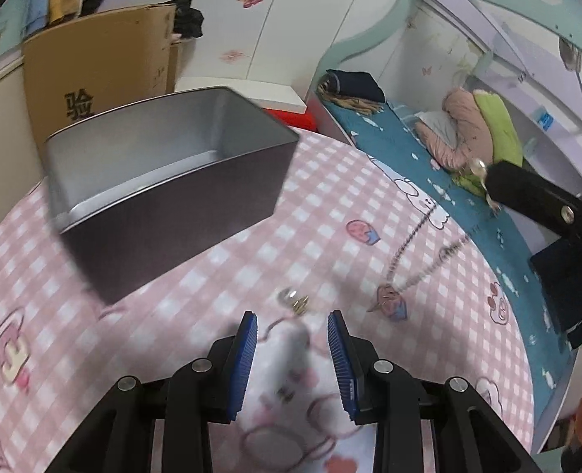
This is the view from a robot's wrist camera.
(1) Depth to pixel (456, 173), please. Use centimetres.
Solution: Its depth is about 115 cm.
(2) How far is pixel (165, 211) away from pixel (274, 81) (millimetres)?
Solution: Somewhere around 1493 mm.
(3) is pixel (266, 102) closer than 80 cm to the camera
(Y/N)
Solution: N
